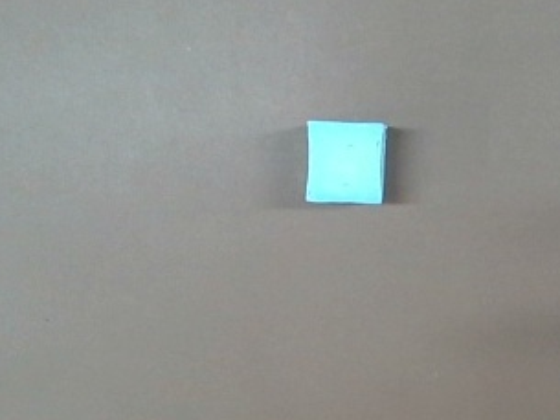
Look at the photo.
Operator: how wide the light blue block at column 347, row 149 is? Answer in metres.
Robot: Approximately 0.058m
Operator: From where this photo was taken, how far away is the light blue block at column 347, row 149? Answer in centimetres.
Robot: Approximately 54.2cm
